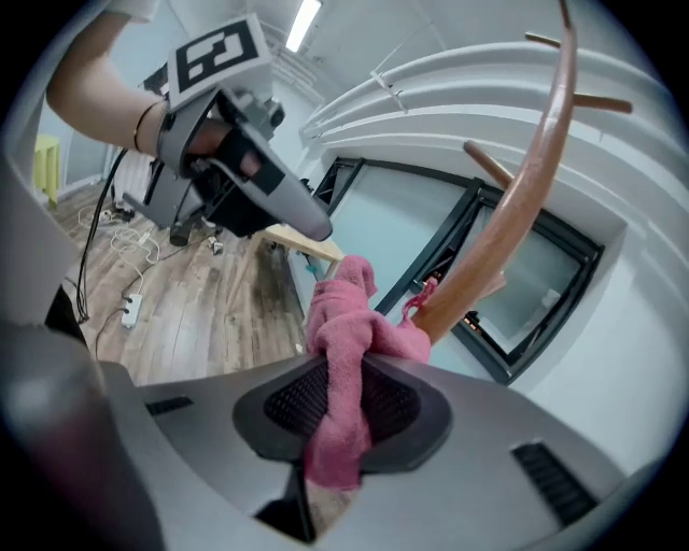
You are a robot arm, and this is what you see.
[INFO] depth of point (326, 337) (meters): 0.094
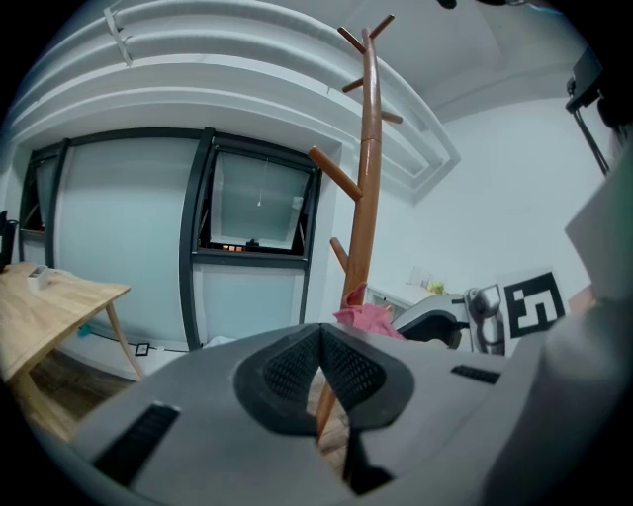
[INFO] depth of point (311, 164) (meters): 1.084
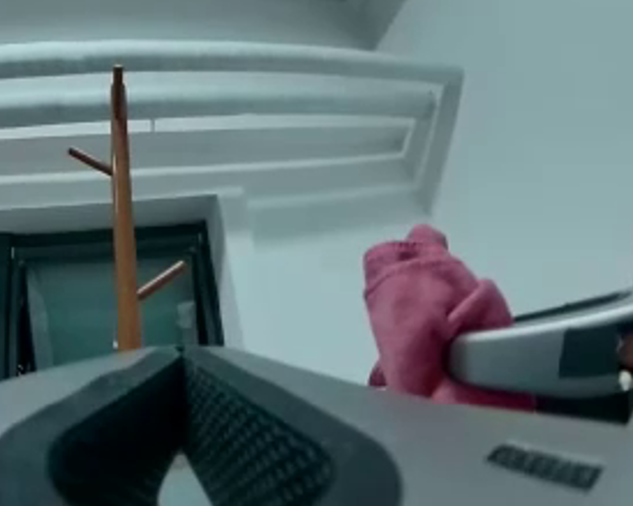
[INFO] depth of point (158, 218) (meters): 1.301
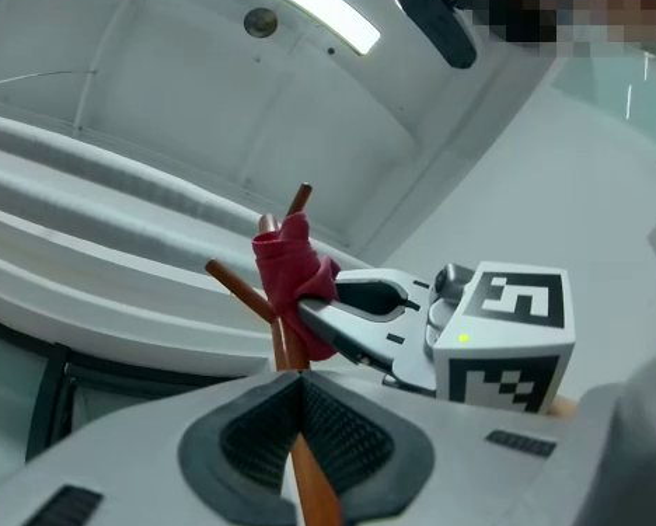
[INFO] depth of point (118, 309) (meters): 0.550
